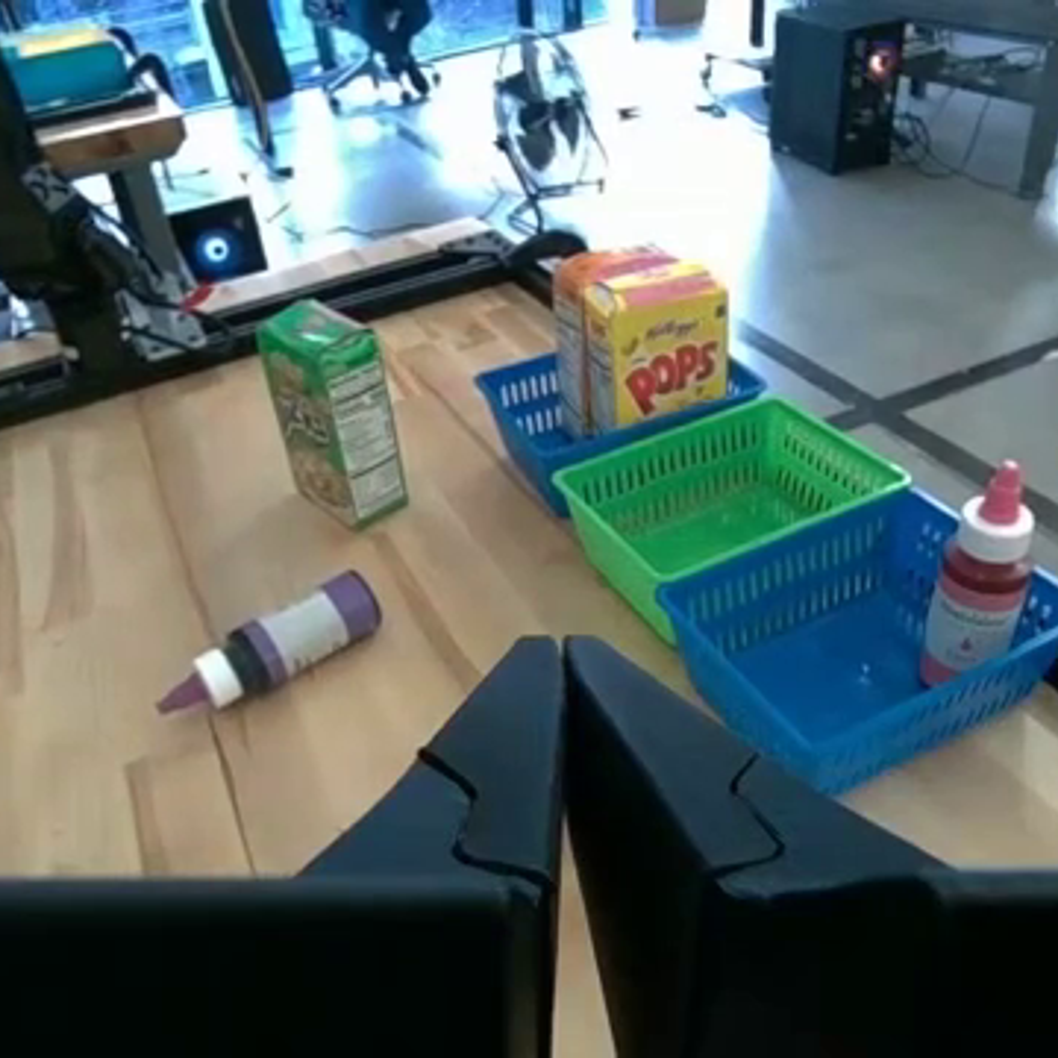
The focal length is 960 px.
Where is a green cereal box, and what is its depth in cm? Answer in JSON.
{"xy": [324, 368], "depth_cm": 52.9}
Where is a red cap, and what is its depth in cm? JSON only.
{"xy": [1003, 489], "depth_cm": 37.6}
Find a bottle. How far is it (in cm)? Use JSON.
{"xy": [983, 583], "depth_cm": 39.1}
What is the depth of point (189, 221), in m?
2.39
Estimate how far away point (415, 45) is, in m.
4.57
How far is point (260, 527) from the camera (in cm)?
61.1
